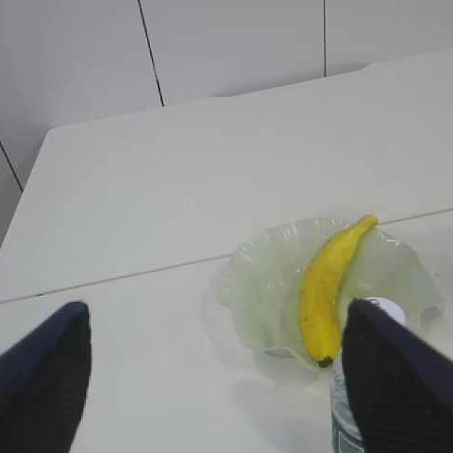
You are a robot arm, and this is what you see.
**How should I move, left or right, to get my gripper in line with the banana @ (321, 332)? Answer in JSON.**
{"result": "right"}

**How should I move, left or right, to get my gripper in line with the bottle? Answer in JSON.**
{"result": "right"}

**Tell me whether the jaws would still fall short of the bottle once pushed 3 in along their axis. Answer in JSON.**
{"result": true}

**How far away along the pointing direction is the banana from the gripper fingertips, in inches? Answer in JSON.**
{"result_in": 10.2}

